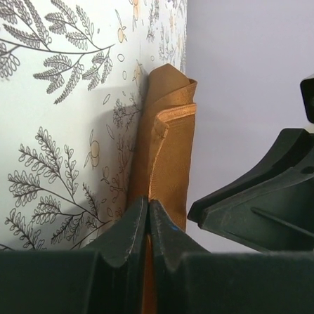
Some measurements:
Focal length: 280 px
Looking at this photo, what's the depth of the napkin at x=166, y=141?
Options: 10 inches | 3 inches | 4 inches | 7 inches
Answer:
7 inches
